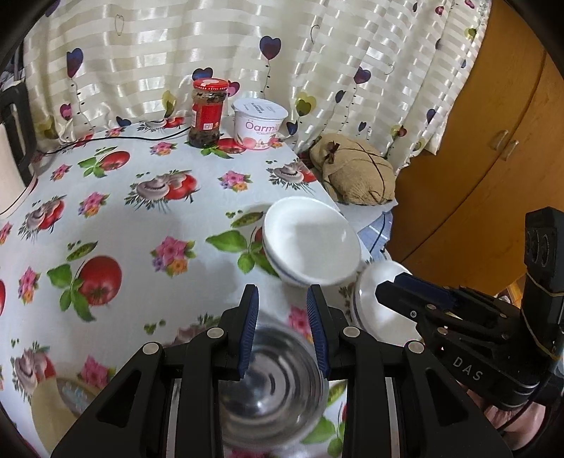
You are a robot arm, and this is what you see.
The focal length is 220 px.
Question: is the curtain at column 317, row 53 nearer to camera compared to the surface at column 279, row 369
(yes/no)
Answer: no

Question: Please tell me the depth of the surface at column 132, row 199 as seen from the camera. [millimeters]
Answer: 265 millimeters

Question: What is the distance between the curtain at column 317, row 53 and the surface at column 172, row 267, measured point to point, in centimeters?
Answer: 58.3 centimeters

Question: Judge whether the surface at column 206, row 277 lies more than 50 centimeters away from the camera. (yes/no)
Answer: no

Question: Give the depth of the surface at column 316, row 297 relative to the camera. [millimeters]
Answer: 103 millimeters

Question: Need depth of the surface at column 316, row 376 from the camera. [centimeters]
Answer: 17.1 centimeters

